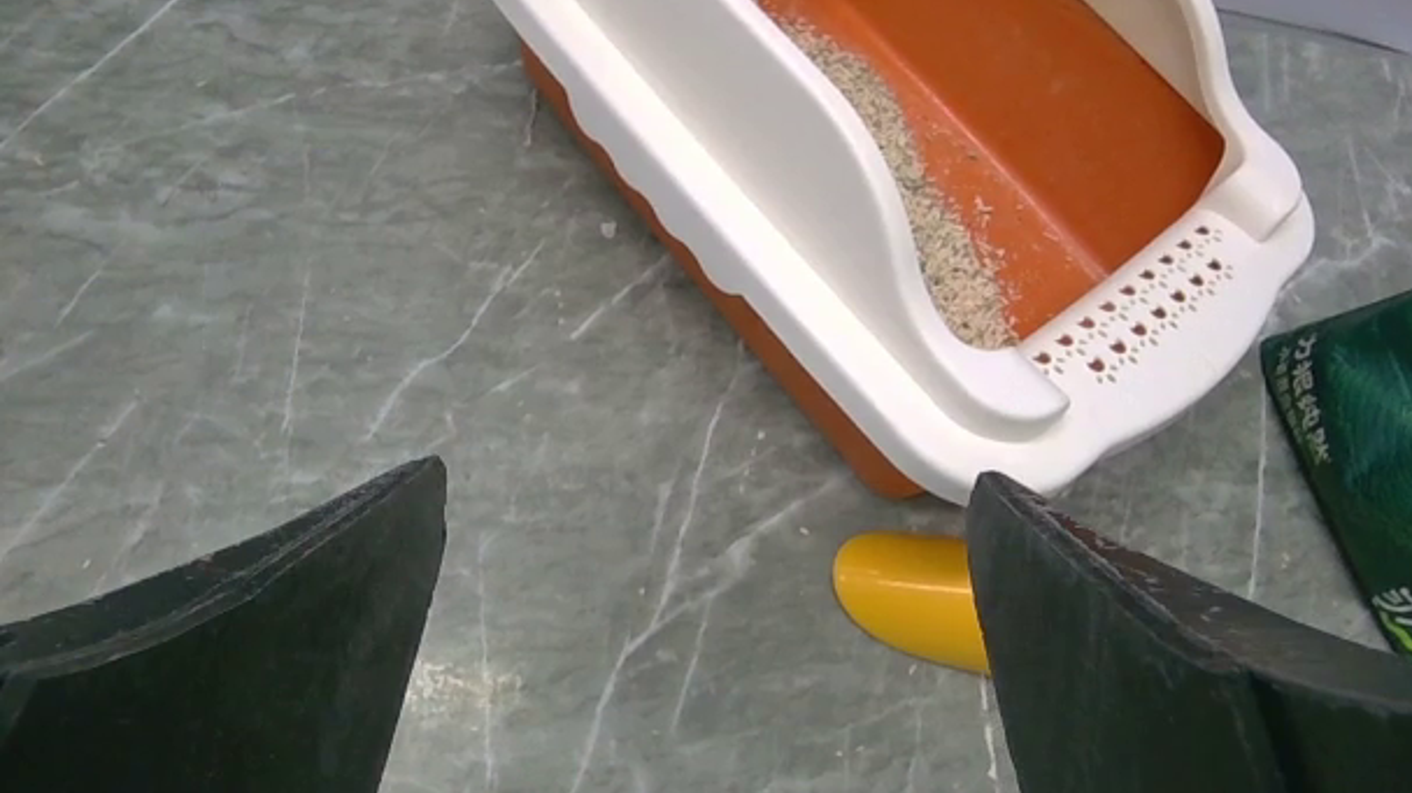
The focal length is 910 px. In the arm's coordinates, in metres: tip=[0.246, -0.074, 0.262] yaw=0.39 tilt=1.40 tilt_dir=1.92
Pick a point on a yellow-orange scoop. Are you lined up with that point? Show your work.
Yellow-orange scoop: at (901, 587)
Spot straight below the gripper: (561, 721)
Offset right in the image ~ 0.139 m
Offset up in the image ~ 0.061 m
Image right, in the arm's axes = (cos(yaw), sin(yaw)) = (cos(0.39), sin(0.39)) = (0.925, 0.380)
Image up, in the arm's axes = (-sin(yaw), cos(yaw)) = (-0.380, 0.925)
Move = offset right * image right + offset up * image up = 0.139 * (0.925, 0.380) + 0.061 * (-0.380, 0.925) = (0.105, 0.109) m
Goal = tip + move = (0.246, -0.074) + (0.105, 0.109) = (0.351, 0.035) m
Distance to move = sqrt(0.105**2 + 0.109**2) = 0.151 m
Lined up (within 0.02 m)? 0.151 >= 0.02, so no
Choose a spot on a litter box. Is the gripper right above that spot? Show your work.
Litter box: at (1040, 29)
Spot straight below the gripper: (561, 721)
Offset right in the image ~ 0.211 m
Offset up in the image ~ 0.358 m
Image right, in the arm's axes = (cos(yaw), sin(yaw)) = (cos(0.39), sin(0.39)) = (0.925, 0.380)
Image up, in the arm's axes = (-sin(yaw), cos(yaw)) = (-0.380, 0.925)
Move = offset right * image right + offset up * image up = 0.211 * (0.925, 0.380) + 0.358 * (-0.380, 0.925) = (0.059, 0.411) m
Goal = tip + move = (0.246, -0.074) + (0.059, 0.411) = (0.305, 0.337) m
Distance to move = sqrt(0.059**2 + 0.411**2) = 0.415 m
Lined up (within 0.02 m)? 0.415 >= 0.02, so no
